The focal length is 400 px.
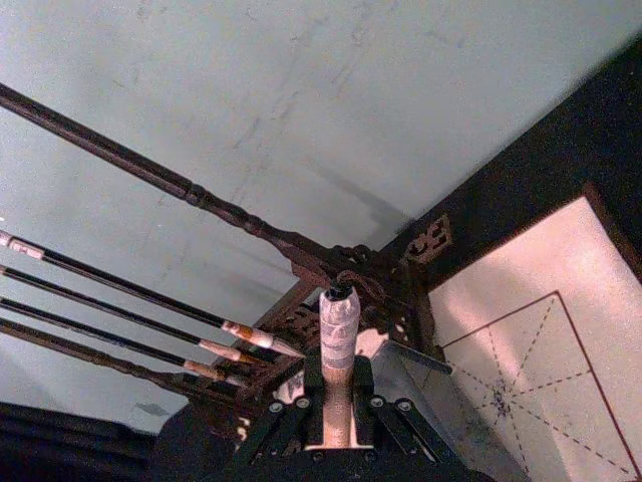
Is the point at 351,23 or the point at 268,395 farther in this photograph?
the point at 268,395

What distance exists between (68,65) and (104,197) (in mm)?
138

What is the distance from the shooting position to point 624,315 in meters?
0.20

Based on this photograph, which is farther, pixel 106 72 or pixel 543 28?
pixel 106 72

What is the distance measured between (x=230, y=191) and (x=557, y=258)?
283 millimetres

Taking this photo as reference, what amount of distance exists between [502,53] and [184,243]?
1.178ft

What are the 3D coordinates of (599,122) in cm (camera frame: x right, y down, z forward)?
(18.9, -8.1, 26.4)

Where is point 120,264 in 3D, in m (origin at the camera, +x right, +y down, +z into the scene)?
(-0.243, 0.028, 0.484)

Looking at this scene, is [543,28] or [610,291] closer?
[610,291]

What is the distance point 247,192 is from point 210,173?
0.130 ft

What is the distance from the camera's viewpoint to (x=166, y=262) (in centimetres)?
47.8

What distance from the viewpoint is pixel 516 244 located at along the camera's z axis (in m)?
0.28

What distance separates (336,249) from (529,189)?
14.9 cm

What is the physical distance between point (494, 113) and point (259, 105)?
191 millimetres

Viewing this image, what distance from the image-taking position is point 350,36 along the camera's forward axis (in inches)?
11.00

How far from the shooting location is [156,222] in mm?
427

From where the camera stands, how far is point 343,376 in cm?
15.4

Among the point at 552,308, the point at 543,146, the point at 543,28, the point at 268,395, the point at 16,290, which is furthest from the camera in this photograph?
the point at 16,290

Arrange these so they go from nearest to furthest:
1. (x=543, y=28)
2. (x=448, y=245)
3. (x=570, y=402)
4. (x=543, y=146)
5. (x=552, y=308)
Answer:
(x=570, y=402)
(x=552, y=308)
(x=543, y=28)
(x=543, y=146)
(x=448, y=245)

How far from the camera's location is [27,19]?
0.28 m

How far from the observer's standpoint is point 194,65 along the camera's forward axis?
0.30 m

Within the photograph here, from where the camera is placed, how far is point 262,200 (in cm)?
39.7

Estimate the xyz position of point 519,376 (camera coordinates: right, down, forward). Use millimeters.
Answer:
(119, 80, 233)
